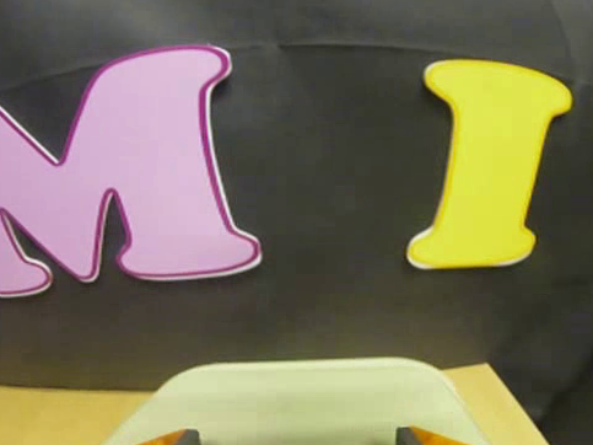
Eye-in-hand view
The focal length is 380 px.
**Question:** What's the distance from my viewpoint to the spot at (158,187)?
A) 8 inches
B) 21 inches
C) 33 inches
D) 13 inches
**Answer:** D

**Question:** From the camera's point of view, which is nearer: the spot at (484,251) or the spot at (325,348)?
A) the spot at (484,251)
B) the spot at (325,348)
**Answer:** A

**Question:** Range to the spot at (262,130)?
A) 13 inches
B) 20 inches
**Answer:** A

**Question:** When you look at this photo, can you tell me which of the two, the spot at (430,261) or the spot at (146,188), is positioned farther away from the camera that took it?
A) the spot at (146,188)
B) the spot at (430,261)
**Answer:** B

